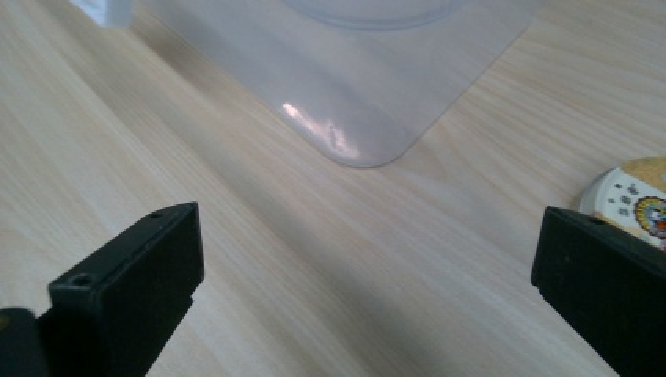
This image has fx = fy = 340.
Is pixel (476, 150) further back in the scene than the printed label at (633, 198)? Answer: Yes
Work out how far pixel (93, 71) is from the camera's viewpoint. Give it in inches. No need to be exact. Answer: 8 inches
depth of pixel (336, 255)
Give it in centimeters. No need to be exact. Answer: 16 centimeters
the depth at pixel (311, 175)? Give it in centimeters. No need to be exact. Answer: 17 centimeters
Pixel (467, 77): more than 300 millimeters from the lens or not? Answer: No
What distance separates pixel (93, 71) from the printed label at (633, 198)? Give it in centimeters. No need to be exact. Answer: 29 centimeters
